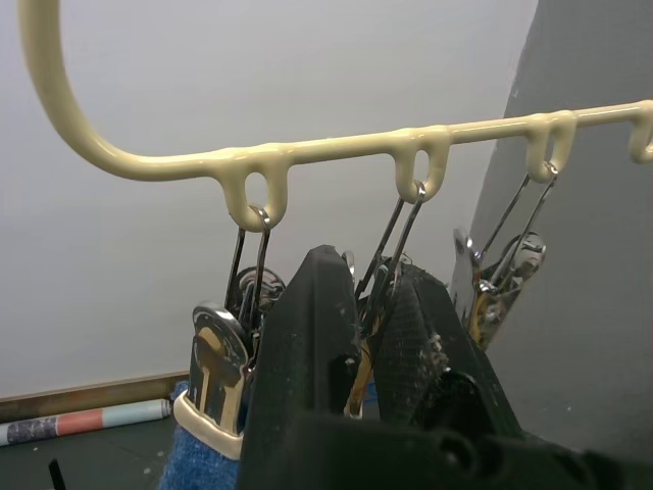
Q1. I'd like to know how much farther the point at 403,41 is than the point at 266,370 from where the camera is.
A1. Roughly 22.6 inches

Q2. Where along the depth axis is the point at 399,63, counting from the camera?
A2. Roughly 25.7 inches

Q3. How far away does the point at 528,448 sit from the point where this was shot?
A3. Roughly 2.1 inches

